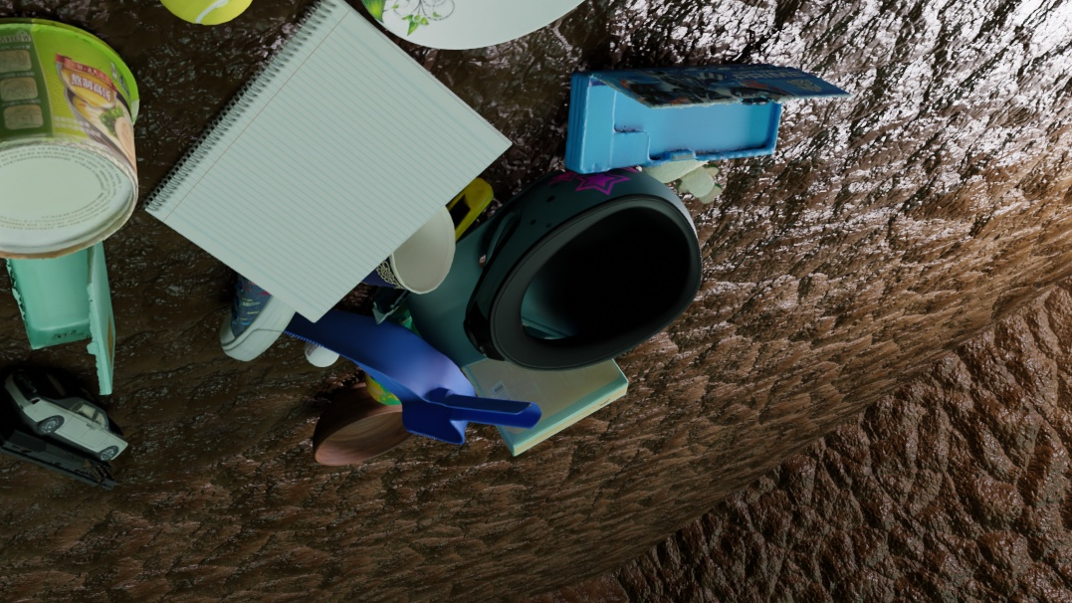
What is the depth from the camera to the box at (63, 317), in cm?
74.4
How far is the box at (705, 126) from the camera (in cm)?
83.0
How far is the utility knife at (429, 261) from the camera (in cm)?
87.3
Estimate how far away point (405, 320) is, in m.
1.006
